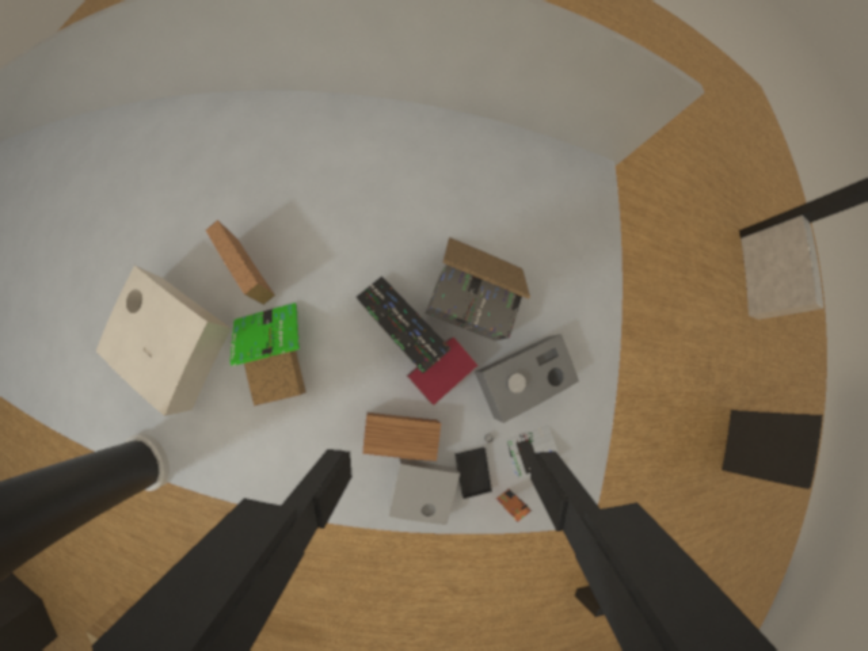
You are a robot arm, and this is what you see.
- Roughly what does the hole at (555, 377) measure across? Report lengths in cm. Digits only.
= 2.7
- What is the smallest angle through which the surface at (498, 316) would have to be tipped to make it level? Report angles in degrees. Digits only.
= 0
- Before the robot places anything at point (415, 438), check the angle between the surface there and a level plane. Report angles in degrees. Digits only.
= 0
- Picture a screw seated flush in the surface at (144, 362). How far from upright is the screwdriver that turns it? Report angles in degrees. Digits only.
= 1
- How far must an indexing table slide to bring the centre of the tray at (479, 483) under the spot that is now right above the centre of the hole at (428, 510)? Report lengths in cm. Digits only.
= 8.1
